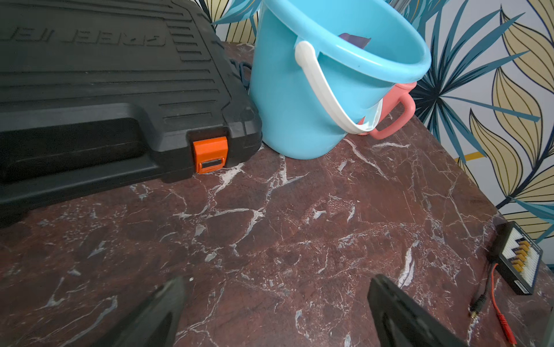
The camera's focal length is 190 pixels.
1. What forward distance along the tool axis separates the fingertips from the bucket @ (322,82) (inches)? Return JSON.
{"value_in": 4.8}
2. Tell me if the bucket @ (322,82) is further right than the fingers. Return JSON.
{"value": true}
